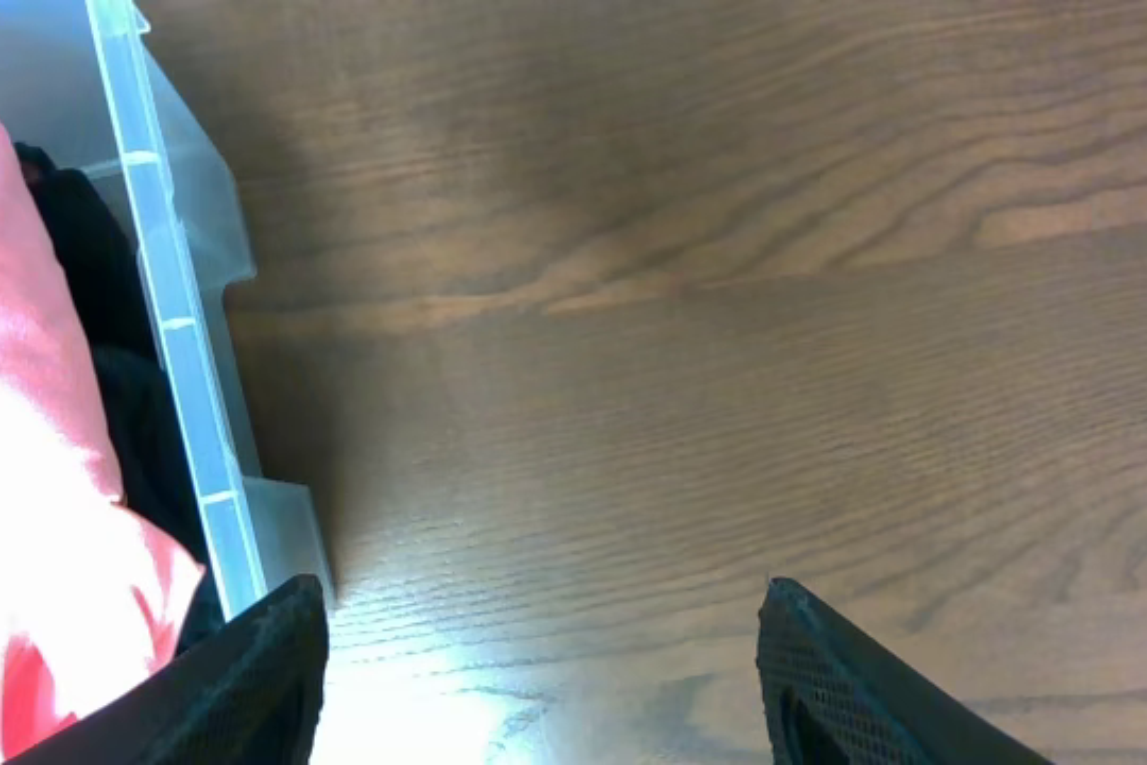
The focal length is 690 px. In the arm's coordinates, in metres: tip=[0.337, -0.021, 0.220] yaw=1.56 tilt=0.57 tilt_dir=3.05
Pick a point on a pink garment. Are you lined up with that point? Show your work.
Pink garment: pixel (30, 585)
Where the gripper would land: (519, 520)
Offset right in the image ≈ -0.124 m
Offset up in the image ≈ -0.006 m
Image right, in the arm's axes = (cos(yaw), sin(yaw)) = (cos(1.56), sin(1.56)) = (0.011, 1.000)
Image up, in the arm's axes = (-sin(yaw), cos(yaw)) = (-1.000, 0.011)
Move = offset right × image right + offset up × image up = -0.124 × (0.011, 1.000) + (-0.006) × (-1.000, 0.011) = (0.005, -0.124) m
Goal = tip + move = (0.337, -0.021) + (0.005, -0.124) = (0.342, -0.145) m
Distance to move = √(0.005² + (-0.124)²) = 0.124 m
Lined up (within 0.02 m)? 0.124 ≥ 0.02, so no
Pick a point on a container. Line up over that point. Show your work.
Container: pixel (49, 60)
Where the gripper would land: (519, 520)
Offset right in the image ≈ -0.179 m
Offset up in the image ≈ 0.175 m
Image right, in the arm's axes = (cos(yaw), sin(yaw)) = (cos(1.56), sin(1.56)) = (0.011, 1.000)
Image up, in the arm's axes = (-sin(yaw), cos(yaw)) = (-1.000, 0.011)
Move = offset right × image right + offset up × image up = -0.179 × (0.011, 1.000) + 0.175 × (-1.000, 0.011) = (-0.177, -0.177) m
Goal = tip + move = (0.337, -0.021) + (-0.177, -0.177) = (0.160, -0.198) m
Distance to move = √((-0.177)² + (-0.177)²) = 0.250 m
Lined up before moving (within 0.02 m)? 0.250 ≥ 0.02, so no
